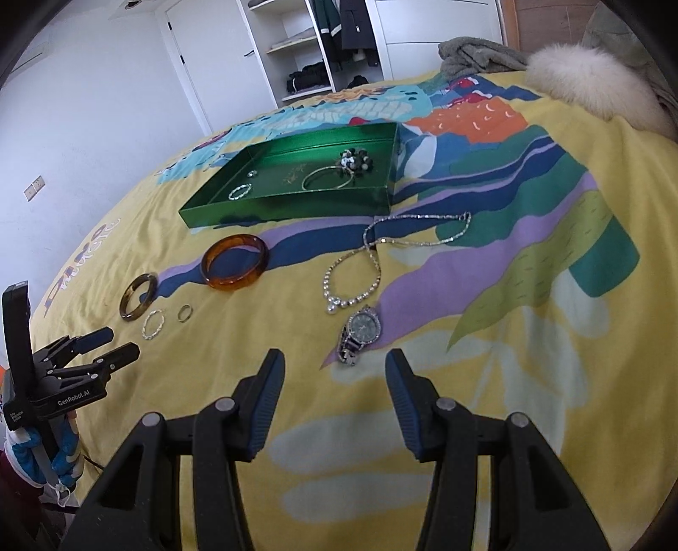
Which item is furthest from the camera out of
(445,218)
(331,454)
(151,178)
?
(151,178)

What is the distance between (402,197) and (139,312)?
0.345 m

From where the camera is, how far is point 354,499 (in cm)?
10.3

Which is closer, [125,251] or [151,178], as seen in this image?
[125,251]

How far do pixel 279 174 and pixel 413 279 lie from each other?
29.5 cm

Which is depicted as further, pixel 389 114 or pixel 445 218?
pixel 389 114

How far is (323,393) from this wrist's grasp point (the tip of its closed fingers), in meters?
0.039

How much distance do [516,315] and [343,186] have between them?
24.3 centimetres

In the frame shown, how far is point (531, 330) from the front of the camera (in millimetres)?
127

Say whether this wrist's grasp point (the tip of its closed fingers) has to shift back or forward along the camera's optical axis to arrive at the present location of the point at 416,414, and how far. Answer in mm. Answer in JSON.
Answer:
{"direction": "back", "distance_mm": 55}

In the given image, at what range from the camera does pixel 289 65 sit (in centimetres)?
137.1

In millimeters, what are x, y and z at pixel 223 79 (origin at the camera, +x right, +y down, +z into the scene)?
(-1007, -1857, 1632)

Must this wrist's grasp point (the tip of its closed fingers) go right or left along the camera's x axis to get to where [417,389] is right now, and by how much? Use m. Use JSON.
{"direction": "right", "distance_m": 0.029}

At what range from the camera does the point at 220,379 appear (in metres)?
0.177

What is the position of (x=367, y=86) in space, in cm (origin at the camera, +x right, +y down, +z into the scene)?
(13.6, -84.2, 86.2)

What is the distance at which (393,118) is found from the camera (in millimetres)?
433

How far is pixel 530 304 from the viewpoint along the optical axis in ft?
0.445

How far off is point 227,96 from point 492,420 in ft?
8.824

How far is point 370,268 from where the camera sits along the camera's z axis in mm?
211

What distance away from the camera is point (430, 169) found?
273 mm

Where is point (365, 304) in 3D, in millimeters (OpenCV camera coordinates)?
(22, 14, 190)

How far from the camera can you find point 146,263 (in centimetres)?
32.9

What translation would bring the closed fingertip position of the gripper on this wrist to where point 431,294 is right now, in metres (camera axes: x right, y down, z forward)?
(0.066, -0.030, 0.044)

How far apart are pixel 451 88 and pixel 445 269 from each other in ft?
2.093

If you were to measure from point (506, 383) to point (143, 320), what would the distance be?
0.357 metres

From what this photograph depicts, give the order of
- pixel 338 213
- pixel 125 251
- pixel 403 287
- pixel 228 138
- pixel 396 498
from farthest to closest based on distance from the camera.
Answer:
pixel 228 138, pixel 125 251, pixel 338 213, pixel 403 287, pixel 396 498

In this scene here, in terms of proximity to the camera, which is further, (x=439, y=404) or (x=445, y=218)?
(x=445, y=218)
